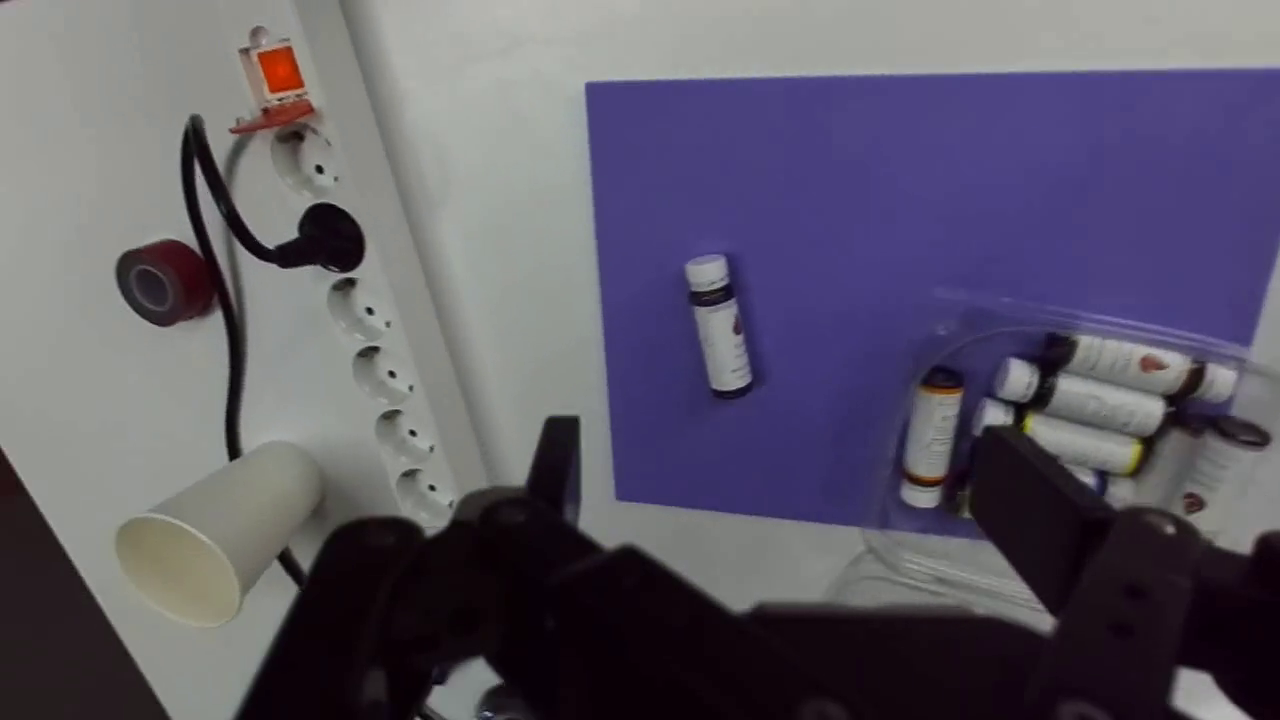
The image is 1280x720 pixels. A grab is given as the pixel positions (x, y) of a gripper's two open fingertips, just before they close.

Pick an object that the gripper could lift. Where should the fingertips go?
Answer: [[685, 329], [761, 319]]

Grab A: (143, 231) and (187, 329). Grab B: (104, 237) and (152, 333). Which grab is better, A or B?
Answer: A

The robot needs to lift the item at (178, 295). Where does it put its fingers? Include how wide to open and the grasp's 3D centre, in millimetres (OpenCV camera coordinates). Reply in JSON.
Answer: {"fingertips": [[134, 230], [196, 331]], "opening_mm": 75, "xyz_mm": [-323, -55, 497]}

